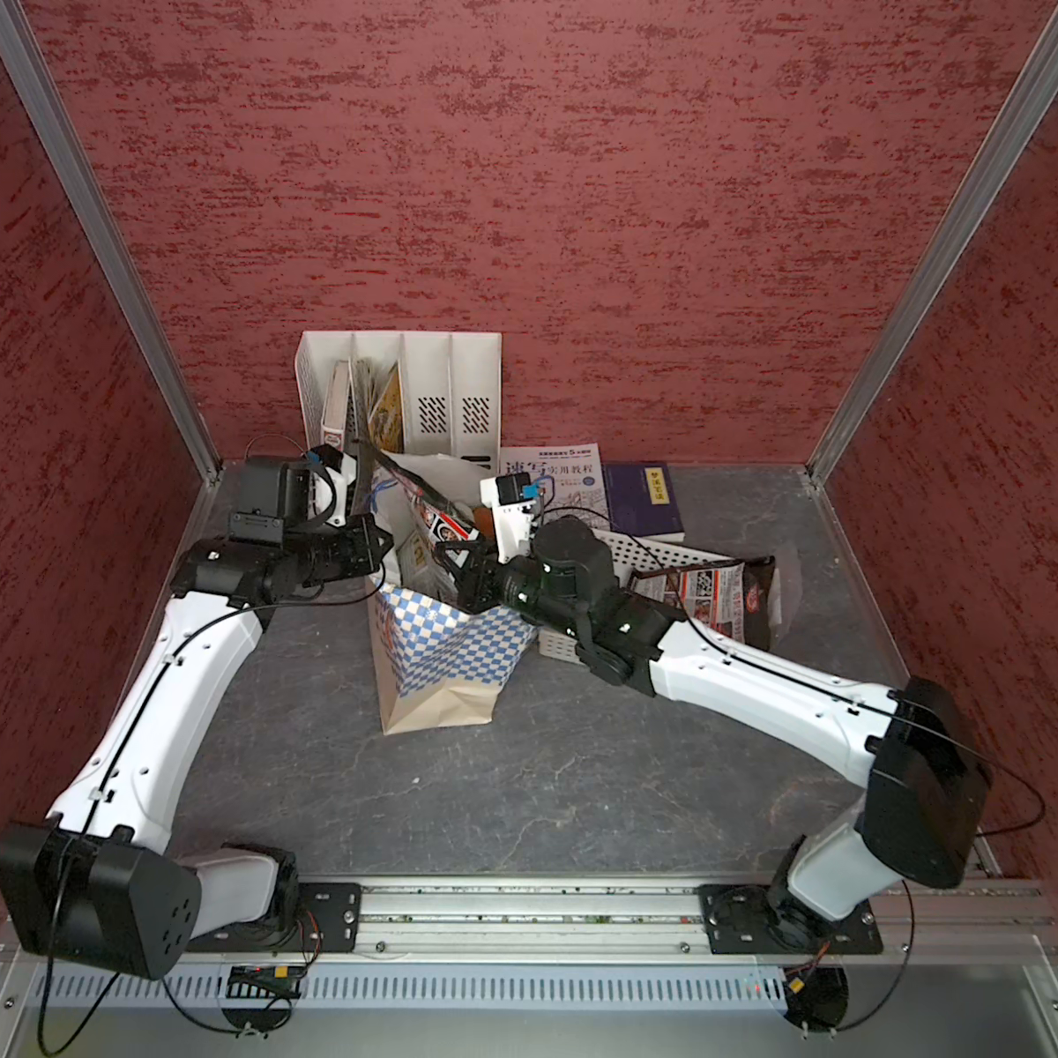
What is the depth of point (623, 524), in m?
1.139
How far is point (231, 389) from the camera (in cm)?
113.6
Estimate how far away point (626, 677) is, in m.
0.576
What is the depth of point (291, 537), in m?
0.618
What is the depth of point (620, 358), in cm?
109.3
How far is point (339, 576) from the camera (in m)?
0.680
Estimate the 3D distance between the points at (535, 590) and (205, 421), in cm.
83.9
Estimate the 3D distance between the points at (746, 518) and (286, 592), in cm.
88.6
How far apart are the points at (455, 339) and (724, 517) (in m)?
0.577
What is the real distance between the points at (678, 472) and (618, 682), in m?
0.737
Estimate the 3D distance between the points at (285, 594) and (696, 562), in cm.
68.3
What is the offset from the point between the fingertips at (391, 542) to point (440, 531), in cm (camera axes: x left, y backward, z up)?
-6.3, 3.8, 1.4
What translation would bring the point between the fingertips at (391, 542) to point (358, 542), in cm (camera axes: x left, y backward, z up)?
1.8, 10.5, 0.3
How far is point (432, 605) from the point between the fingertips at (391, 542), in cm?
11.3
